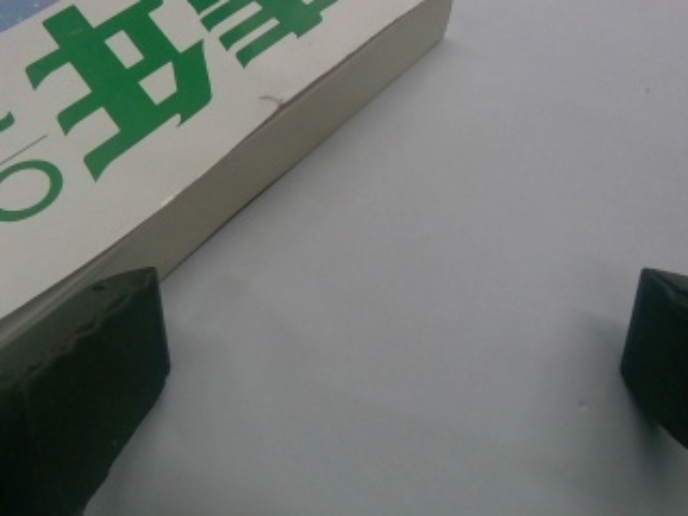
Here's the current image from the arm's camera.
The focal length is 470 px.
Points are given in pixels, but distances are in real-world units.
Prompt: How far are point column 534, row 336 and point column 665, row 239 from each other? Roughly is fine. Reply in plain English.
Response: Around 4 cm.

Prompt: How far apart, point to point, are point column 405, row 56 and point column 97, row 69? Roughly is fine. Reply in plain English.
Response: It's about 8 cm.

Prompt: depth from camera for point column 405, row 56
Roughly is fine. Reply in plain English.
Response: Approximately 13 cm.

